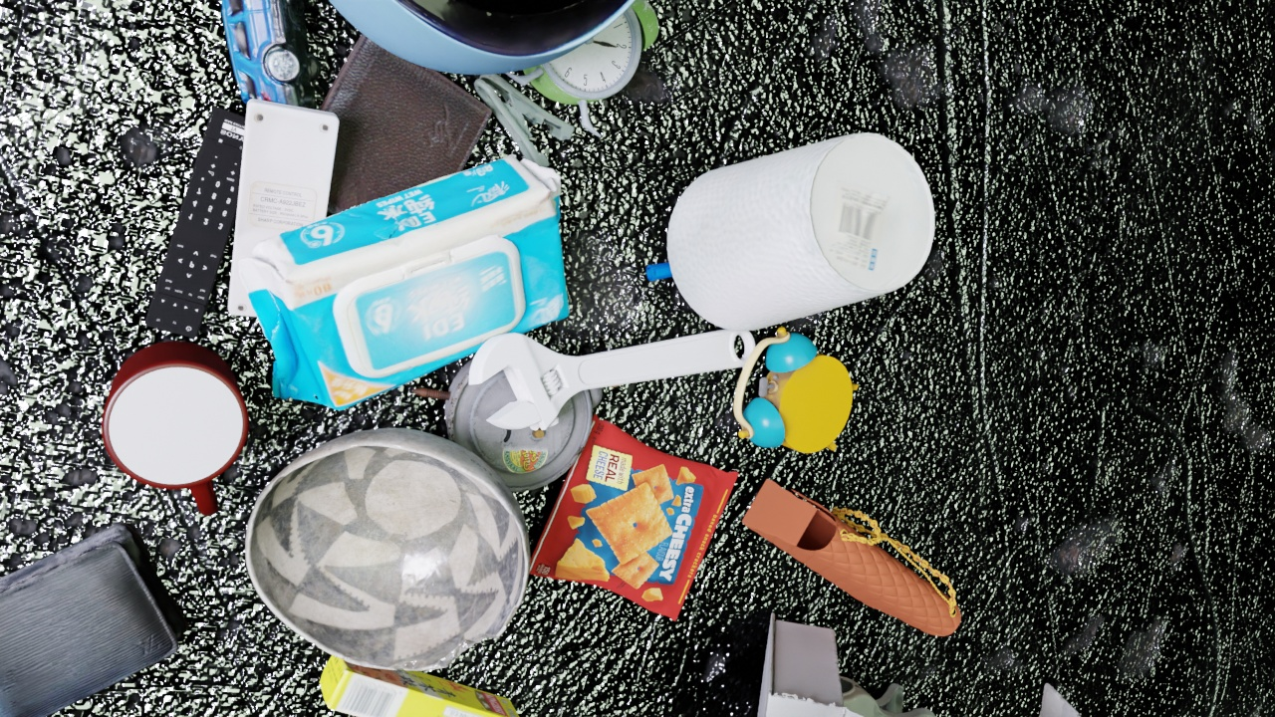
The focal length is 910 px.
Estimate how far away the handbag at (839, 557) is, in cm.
78.3
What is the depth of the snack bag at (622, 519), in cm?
71.7
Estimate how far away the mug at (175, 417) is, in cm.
54.3
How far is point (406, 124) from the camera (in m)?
0.581
